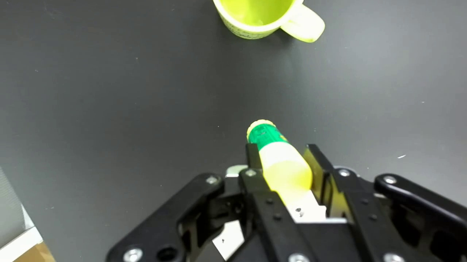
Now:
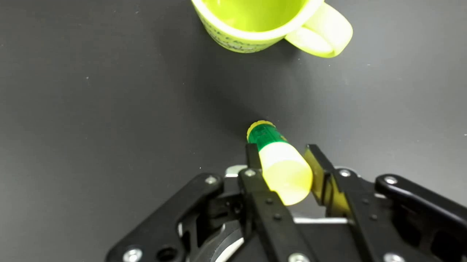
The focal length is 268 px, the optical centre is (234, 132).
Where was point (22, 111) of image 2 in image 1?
[88, 83]
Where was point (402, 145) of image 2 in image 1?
[372, 111]
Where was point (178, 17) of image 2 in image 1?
[202, 12]
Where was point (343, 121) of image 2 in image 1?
[327, 92]
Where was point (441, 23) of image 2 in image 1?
[403, 15]
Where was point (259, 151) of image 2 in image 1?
moved
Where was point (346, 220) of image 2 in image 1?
on the gripper
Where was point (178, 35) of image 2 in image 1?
[202, 26]
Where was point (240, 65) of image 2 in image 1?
[248, 49]
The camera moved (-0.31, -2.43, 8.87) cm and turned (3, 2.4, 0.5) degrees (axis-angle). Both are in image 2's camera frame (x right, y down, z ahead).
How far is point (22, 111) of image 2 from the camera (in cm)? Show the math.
Match in image 1: (88, 83)
Lens distortion: small
Without the rotation = (88, 83) rotated by (-3, -2.4, -0.5) degrees = (74, 98)
Shift in x = 74 - 22 = 52 px
Pixels from centre = 74 - 234 = -160 px
Depth = (focal length * move right - pixels from centre * move ahead) / shift = (268 * (-0.31) - (-160) * 8.87) / 52 = (-83.08 - (-1419.2)) / 52 = 1336.12 / 52 = 25.7 cm
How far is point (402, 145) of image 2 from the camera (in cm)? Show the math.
Match in image 1: (372, 111)
Lens distortion: small
Without the rotation = (372, 111) rotated by (-3, -2.4, -0.5) degrees = (358, 124)
Shift in x = 358 - 402 = -44 px
Pixels from centre = 358 - 234 = 124 px
Depth = (focal length * move right - pixels from centre * move ahead) / shift = (268 * (-0.31) - 124 * 8.87) / (-44) = (-83.08 - 1099.88) / (-44) = -1182.96 / (-44) = 26.9 cm
